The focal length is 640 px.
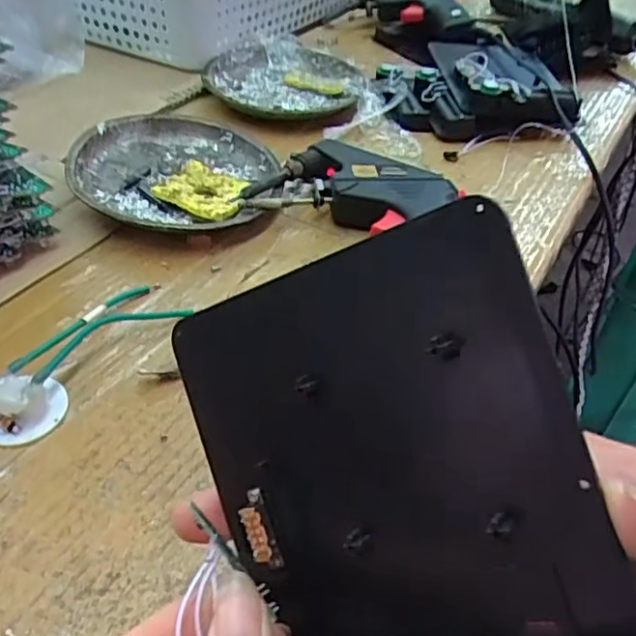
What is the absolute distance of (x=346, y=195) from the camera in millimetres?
437

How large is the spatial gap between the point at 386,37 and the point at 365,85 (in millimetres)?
176

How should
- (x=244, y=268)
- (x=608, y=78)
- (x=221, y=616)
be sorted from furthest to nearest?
(x=608, y=78)
(x=244, y=268)
(x=221, y=616)

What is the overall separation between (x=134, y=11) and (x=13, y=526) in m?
0.480

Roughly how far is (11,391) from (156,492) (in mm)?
87

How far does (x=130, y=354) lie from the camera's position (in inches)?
13.54

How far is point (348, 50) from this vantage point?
0.747 m

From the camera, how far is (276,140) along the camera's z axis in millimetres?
534

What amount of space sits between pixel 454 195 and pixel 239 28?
0.279 m

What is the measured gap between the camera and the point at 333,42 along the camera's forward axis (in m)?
0.724

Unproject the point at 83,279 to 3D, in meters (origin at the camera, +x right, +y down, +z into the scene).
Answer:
(-0.145, -0.024, 0.394)

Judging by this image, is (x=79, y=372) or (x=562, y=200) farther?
(x=562, y=200)

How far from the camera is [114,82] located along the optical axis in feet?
1.858

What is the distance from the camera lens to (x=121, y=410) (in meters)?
0.318

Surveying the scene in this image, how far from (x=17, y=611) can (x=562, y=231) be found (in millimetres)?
408

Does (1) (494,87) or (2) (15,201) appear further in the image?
(1) (494,87)

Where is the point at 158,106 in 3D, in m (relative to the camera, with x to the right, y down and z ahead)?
(-0.138, -0.182, 0.549)

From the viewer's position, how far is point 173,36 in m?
0.579

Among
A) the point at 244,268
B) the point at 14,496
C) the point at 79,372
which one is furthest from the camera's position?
the point at 244,268

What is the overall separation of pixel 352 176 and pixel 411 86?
218 mm

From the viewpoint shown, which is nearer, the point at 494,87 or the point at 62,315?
the point at 62,315

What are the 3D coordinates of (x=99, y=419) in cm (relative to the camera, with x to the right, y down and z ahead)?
(-10.8, 5.0, 31.3)

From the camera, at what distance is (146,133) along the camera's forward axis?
19.05 inches
